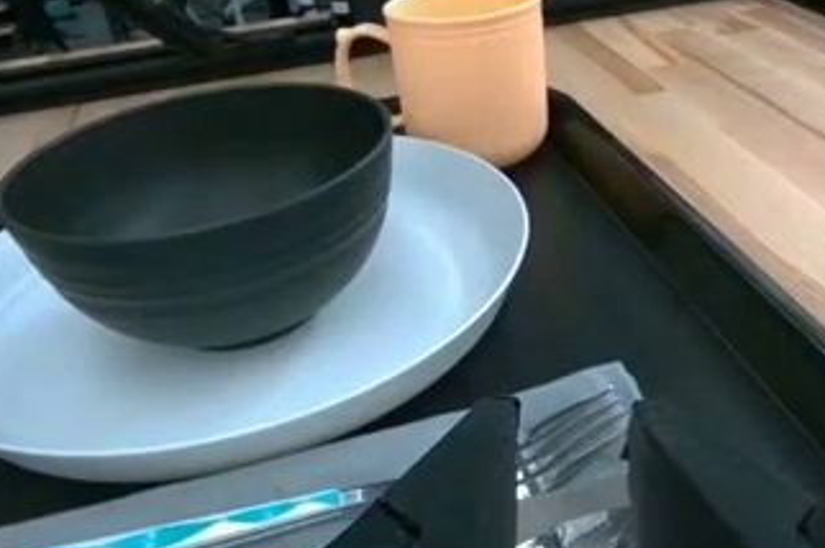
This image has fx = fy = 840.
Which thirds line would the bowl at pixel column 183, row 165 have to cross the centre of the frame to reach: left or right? right
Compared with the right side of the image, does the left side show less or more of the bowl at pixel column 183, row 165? more
